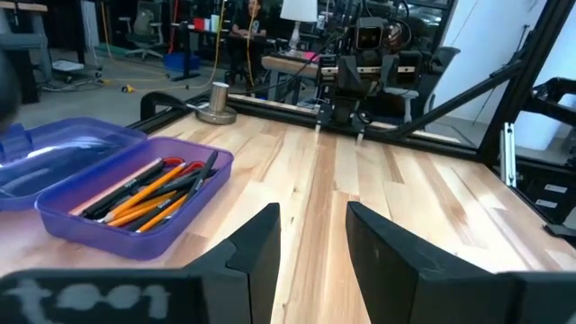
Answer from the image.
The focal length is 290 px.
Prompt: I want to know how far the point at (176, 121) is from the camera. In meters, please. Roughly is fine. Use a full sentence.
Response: The camera is separated from the point at (176, 121) by 0.6 m.

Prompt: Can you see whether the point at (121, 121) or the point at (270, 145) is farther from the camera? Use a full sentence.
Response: Of the two, the point at (121, 121) and the point at (270, 145), the farther is the point at (121, 121).

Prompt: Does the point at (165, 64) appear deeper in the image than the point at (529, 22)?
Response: yep

